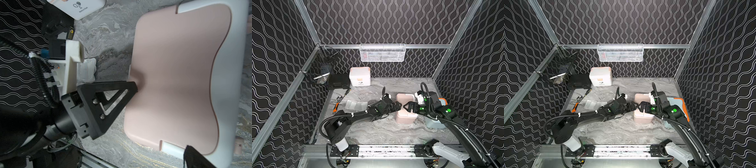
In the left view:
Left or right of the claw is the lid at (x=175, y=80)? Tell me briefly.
The lid at (x=175, y=80) is positioned to the gripper's right.
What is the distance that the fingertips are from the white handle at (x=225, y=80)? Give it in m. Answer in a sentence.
From the end effector fingertips to the white handle at (x=225, y=80) it is 0.149 m.
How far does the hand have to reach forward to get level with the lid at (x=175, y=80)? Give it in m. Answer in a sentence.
Projected onto the approach axis, the distance from the fingertips to the lid at (x=175, y=80) comes to 0.105 m.
